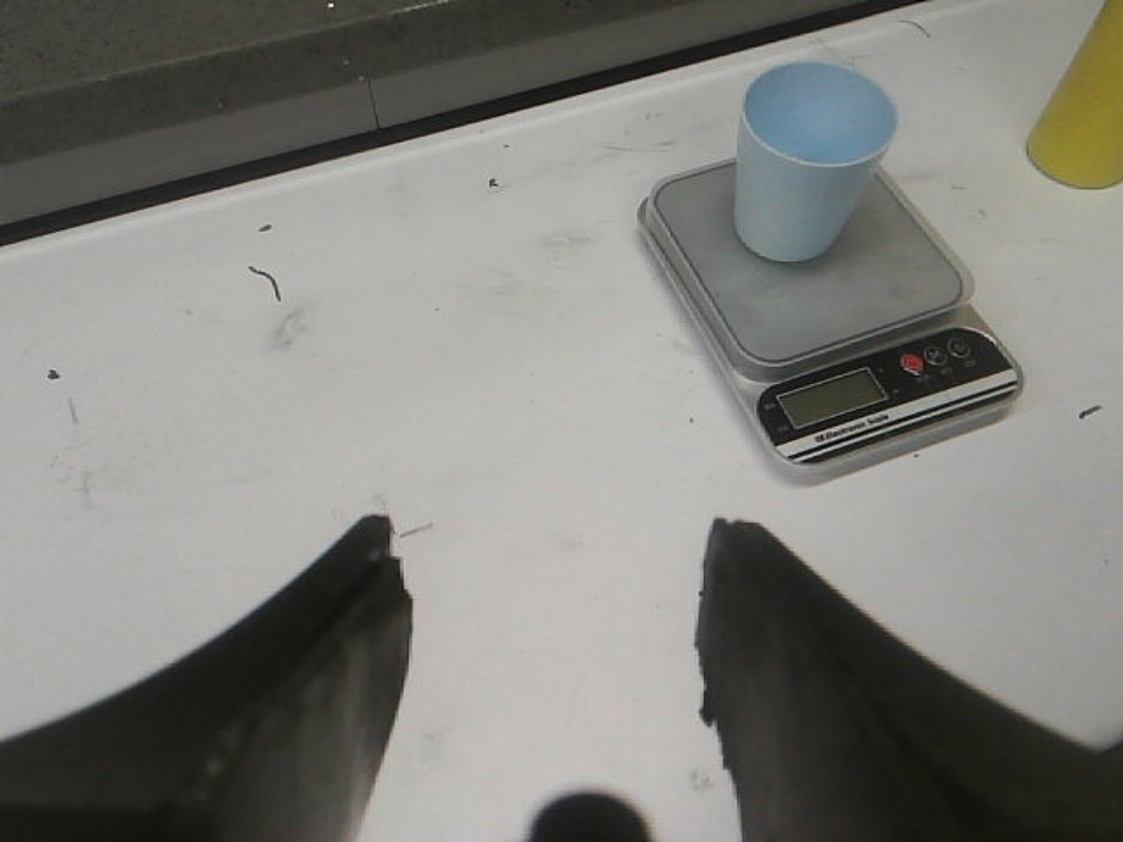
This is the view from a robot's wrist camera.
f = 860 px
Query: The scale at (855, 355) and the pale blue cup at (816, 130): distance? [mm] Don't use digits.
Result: one hundred twenty-two millimetres
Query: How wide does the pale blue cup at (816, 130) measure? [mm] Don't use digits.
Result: sixty-seven millimetres
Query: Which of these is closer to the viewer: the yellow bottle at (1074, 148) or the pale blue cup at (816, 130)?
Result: the pale blue cup
